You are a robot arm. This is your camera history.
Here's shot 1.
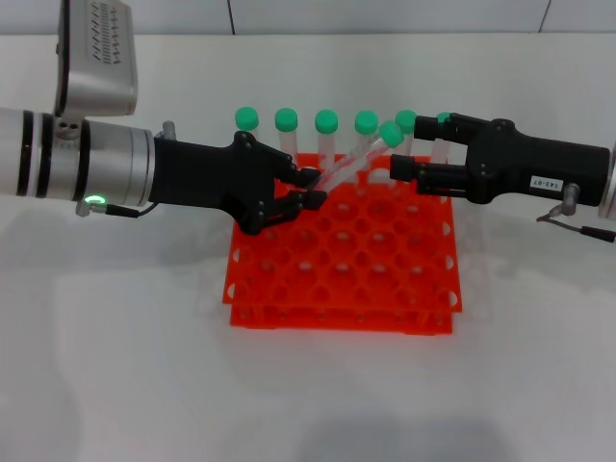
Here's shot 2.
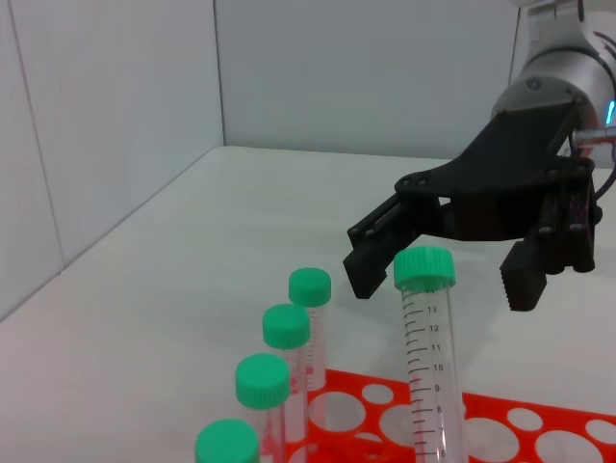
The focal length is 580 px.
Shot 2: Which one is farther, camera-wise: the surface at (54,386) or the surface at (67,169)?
surface at (67,169)

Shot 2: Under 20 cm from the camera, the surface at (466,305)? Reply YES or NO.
NO

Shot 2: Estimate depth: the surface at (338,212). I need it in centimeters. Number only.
62.5

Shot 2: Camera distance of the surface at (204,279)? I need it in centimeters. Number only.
50.2

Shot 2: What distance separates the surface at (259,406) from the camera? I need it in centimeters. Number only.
21.6

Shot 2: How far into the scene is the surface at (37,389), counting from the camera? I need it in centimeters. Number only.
38.2

